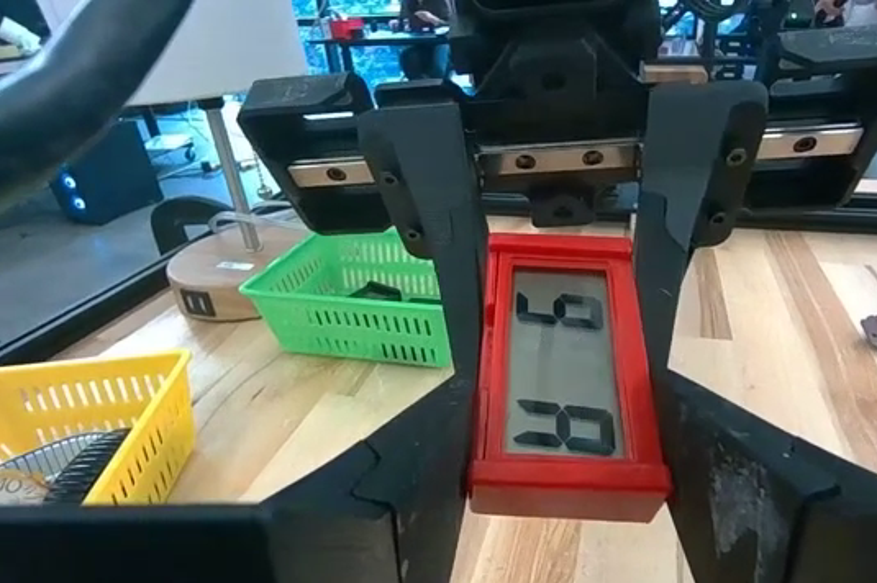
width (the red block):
3.3 centimeters
